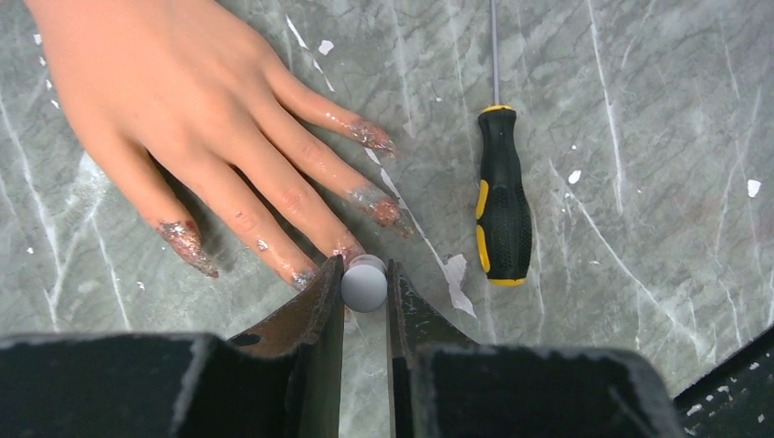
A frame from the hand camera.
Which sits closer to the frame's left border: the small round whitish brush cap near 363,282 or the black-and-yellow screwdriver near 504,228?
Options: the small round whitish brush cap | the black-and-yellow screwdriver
the small round whitish brush cap
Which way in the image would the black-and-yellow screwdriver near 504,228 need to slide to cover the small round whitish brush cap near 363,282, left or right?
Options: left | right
left
